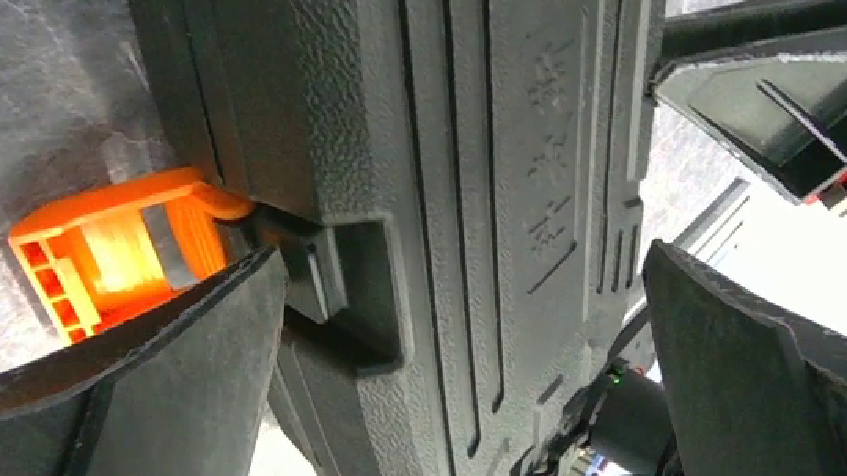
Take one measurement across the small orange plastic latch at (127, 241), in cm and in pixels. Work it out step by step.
Physical size ≈ 4.5 cm
Endpoints: (35, 288), (225, 193)
Apparent size = √((225 − 35)² + (288 − 193)²) = 212 px
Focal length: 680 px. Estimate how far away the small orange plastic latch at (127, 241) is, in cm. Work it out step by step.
Depth = focal length × physical size ÷ apparent size = 680 × 4.5 ÷ 212 = 14.4 cm
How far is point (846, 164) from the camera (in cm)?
23.9
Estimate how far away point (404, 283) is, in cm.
14.8
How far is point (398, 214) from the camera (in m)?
0.14
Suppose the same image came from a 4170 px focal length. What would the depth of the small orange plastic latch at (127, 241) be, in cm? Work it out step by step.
Depth = focal length × physical size ÷ apparent size = 4170 × 4.5 ÷ 212 = 88.5 cm
